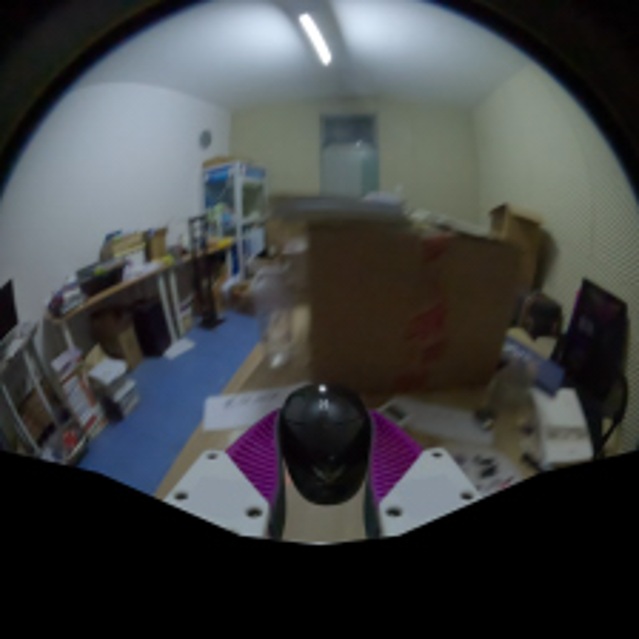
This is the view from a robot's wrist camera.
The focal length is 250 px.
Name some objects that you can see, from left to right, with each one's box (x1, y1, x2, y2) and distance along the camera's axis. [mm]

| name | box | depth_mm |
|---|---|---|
| large cardboard box | [91, 308, 143, 371] | 1495 |
| black computer tower | [134, 300, 171, 357] | 1759 |
| white paper sheet | [203, 382, 308, 431] | 431 |
| white metal shelf | [203, 163, 268, 280] | 2803 |
| clear plastic bottle | [251, 265, 294, 368] | 508 |
| large cardboard box | [308, 223, 519, 394] | 400 |
| white paper sheet | [445, 442, 522, 496] | 270 |
| clear plastic bottle | [476, 359, 542, 465] | 393 |

